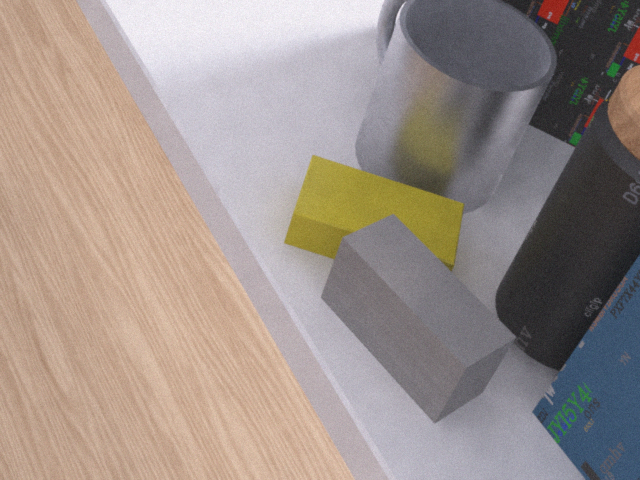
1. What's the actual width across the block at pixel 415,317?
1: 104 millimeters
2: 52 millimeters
2
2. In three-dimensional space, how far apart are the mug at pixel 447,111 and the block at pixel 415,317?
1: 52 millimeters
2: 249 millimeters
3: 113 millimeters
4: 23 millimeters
3
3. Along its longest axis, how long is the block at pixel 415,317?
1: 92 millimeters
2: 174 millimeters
1
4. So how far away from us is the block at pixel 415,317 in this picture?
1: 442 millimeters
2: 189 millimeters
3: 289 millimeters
1
